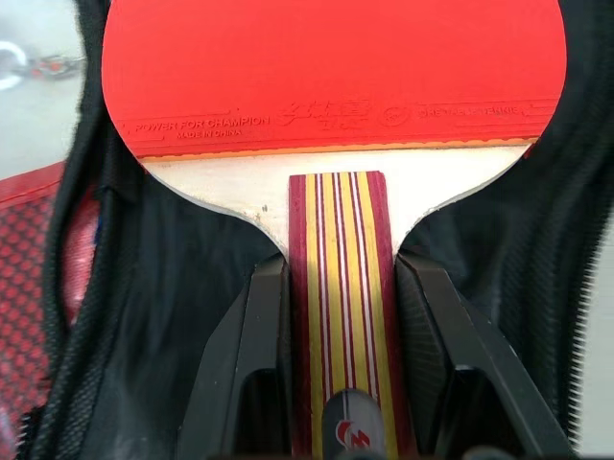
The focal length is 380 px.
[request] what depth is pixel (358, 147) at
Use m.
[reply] Approximately 0.102 m.
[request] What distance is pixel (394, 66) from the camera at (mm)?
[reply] Approximately 104 mm.
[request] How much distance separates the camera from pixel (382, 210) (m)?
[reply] Approximately 0.092 m.
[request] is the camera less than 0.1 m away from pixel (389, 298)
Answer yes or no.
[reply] Yes.
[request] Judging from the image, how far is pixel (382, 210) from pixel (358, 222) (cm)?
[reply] Approximately 0.7 cm.
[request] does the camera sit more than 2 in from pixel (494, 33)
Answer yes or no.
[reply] Yes.
